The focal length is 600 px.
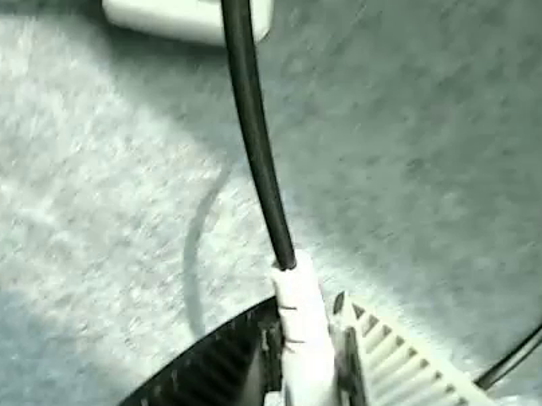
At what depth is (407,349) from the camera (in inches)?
4.37

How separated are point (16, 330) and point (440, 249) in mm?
153

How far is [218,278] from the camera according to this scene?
0.217 metres

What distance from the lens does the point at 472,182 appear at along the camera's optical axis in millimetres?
227

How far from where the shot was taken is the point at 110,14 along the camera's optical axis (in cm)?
18.7

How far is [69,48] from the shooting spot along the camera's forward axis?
0.674 feet

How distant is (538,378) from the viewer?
0.776ft

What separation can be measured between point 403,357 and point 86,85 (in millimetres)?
146

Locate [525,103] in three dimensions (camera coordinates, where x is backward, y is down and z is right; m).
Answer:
(-0.227, -0.038, 0.097)

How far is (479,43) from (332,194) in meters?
0.079

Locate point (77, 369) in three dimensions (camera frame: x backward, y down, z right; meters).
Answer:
(-0.213, 0.057, -0.066)

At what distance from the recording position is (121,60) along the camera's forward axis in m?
0.208

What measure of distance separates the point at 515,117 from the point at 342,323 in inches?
5.56

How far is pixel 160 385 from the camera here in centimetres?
10.2

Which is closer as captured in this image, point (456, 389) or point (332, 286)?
point (456, 389)

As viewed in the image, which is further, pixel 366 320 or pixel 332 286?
pixel 332 286

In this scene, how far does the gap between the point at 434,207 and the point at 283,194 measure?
0.190ft

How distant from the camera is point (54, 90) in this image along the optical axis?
0.206m

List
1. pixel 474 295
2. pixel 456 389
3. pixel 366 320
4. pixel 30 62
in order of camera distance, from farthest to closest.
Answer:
pixel 474 295
pixel 30 62
pixel 366 320
pixel 456 389

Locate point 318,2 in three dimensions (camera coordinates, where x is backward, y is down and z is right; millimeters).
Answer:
(-214, -70, 17)

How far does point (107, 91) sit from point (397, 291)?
12.5 centimetres

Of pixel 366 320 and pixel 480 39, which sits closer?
pixel 366 320

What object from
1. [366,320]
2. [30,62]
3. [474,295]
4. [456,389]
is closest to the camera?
[456,389]
